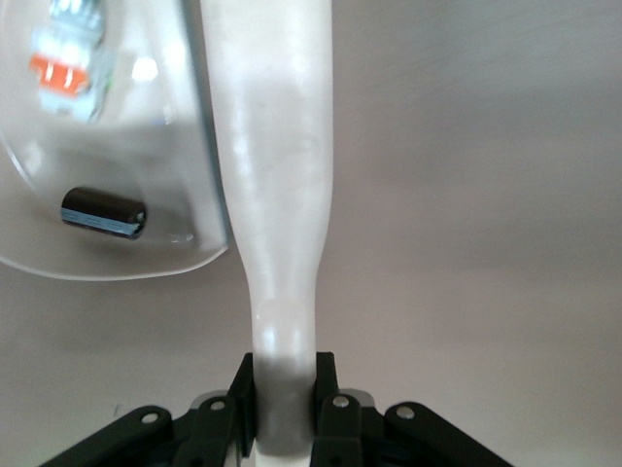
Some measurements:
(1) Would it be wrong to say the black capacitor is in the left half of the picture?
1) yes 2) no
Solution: 2
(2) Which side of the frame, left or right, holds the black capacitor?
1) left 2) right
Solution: 1
